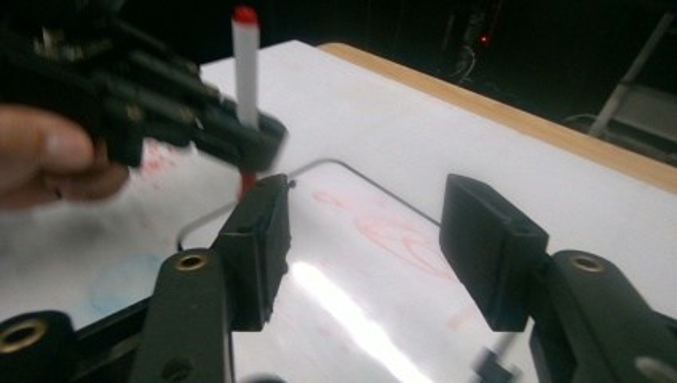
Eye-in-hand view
nearest pick (the spot at (281, 23), the marker at (245, 72)): The marker at (245, 72).
straight-line distance the spot at (551, 32) to the marker at (245, 72): 177.7 centimeters.
depth at the spot at (551, 32): 149.8 centimeters.
the spot at (594, 106) depth value: 143.0 centimeters.
the spot at (391, 236) distance from the spot at (281, 23): 130.0 centimeters.
distance camera to the spot at (479, 244): 8.4 centimeters.
the spot at (403, 200) depth estimate: 29.1 centimeters.
